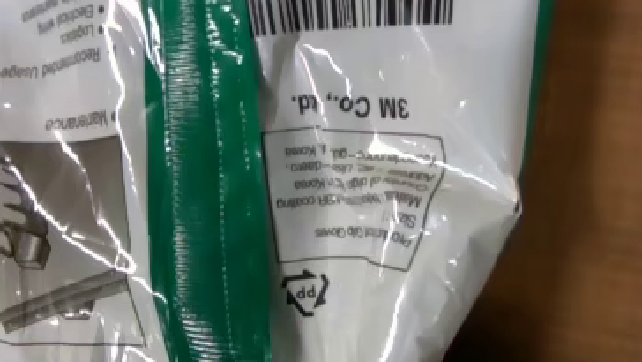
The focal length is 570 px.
Which object lies further away from the lens, the surface at <422, 80> or the surface at <22, 59>?
surface at <22, 59>

How far apart, point to point, are the surface at <314, 205> and the surface at <330, 195>? [millimetres] Just the number.
3

Let me know the depth of the surface at <330, 195>. [millimetres] Just the number.
83

